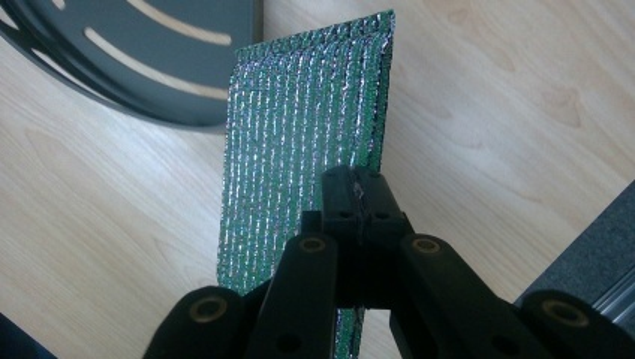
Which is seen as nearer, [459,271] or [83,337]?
[459,271]

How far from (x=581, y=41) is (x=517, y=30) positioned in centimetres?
4.9

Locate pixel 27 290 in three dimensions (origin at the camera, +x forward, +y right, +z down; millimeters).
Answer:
(256, -229, 89)

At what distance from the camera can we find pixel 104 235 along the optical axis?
253 millimetres

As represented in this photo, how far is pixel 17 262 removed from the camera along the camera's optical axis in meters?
0.254

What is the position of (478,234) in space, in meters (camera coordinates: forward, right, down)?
(0.254, 0.127, 0.043)

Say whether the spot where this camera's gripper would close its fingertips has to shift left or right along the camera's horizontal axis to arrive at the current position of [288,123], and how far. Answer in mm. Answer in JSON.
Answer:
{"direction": "left", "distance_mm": 23}

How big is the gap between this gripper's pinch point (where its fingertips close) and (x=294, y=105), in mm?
62

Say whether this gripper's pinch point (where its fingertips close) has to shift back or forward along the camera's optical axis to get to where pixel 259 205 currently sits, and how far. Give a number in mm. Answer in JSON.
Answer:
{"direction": "forward", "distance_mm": 58}

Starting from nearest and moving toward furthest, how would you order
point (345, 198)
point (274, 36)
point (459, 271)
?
point (459, 271), point (345, 198), point (274, 36)

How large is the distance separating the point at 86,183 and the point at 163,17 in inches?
5.50

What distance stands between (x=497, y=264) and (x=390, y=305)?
220 mm

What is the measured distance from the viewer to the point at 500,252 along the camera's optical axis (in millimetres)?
256

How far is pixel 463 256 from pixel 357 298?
20.7 cm

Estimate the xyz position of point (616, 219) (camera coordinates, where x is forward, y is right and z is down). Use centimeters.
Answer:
(82.7, 76.5, 10.2)

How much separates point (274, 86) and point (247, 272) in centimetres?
9.9

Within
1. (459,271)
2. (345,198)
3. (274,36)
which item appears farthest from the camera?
(274,36)

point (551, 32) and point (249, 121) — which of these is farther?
point (551, 32)

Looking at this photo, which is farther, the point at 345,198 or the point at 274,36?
the point at 274,36

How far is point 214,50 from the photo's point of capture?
0.241 m

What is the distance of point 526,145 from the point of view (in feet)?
0.815

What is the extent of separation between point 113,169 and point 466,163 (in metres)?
0.272

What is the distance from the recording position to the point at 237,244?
179mm

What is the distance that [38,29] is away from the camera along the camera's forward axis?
238 millimetres

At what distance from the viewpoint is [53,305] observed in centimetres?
25.7

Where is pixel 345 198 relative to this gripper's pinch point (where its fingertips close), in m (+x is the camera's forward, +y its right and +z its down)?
(-0.021, -0.001, -0.001)

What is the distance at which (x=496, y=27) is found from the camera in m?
0.241
